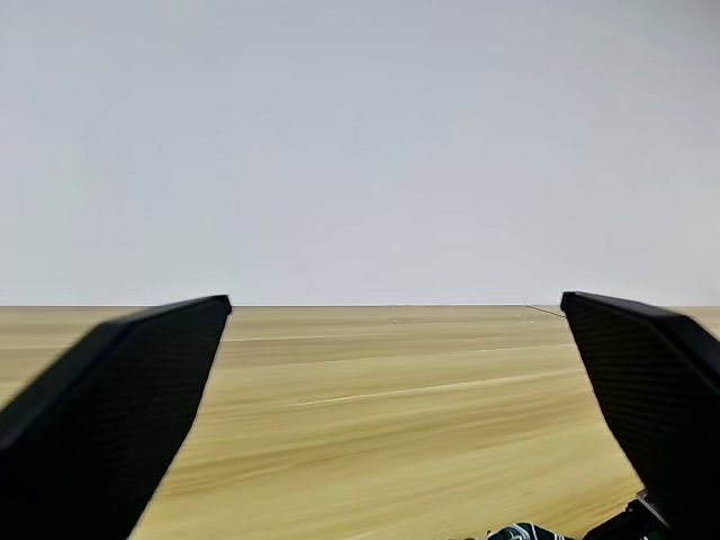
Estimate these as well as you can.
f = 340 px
**Determine whether the plain pale wall near (360, 134) is positioned at a distance of less than 0.28 m from the camera.**
No.

